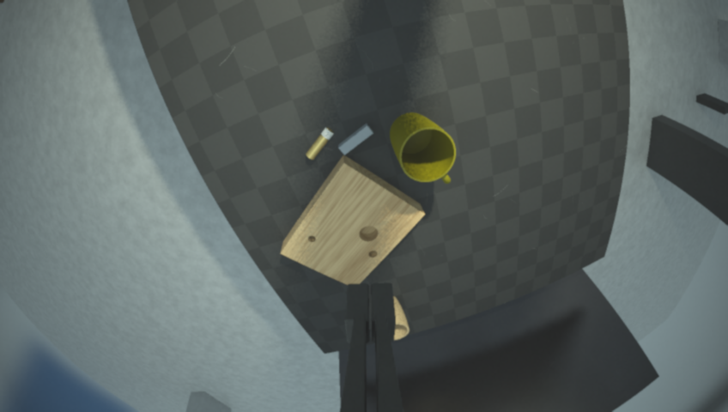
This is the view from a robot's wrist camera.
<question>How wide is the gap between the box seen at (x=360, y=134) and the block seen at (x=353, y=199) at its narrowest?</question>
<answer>0.5 centimeters.</answer>
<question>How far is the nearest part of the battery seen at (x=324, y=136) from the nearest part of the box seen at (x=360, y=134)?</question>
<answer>1.7 centimeters.</answer>
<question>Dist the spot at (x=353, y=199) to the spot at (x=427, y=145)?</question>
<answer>13.7 centimeters.</answer>
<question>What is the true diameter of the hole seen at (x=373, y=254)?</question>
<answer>1.5 centimeters.</answer>
